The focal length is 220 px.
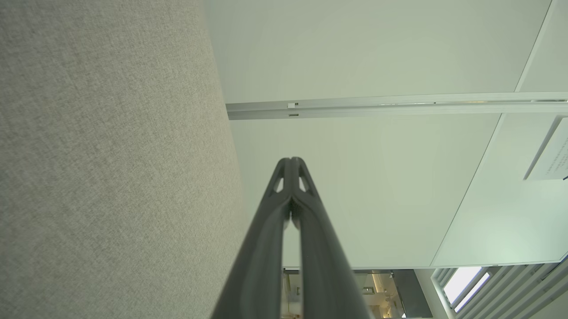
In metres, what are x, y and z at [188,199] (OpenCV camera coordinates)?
(-0.119, 0.059, 0.261)

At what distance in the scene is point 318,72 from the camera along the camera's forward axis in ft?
2.229

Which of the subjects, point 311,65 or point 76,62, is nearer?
point 76,62

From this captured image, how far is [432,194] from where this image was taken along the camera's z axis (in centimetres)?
89.9

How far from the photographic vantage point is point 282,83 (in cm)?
70.5

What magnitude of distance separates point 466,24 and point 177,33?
0.747m

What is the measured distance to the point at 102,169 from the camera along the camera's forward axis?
15.4 centimetres

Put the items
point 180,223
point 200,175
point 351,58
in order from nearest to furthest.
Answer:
point 180,223, point 200,175, point 351,58

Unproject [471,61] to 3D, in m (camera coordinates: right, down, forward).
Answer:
(0.556, -0.269, 0.632)

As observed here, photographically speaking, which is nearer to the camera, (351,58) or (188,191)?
(188,191)

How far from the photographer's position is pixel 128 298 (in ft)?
0.567

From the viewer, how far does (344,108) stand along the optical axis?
0.724 metres

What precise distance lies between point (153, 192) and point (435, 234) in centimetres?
122.9

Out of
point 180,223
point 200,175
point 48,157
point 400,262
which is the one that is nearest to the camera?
point 48,157

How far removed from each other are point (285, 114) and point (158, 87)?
56.8 cm

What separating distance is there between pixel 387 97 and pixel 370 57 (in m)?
0.140

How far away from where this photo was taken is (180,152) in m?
0.249

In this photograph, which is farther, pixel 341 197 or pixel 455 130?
pixel 341 197

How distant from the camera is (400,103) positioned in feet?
2.295

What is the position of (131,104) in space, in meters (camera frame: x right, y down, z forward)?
(-0.132, -0.039, 0.179)

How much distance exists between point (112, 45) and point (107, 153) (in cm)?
8.4

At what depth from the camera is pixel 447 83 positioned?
26.32 inches

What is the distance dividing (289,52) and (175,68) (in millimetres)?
482
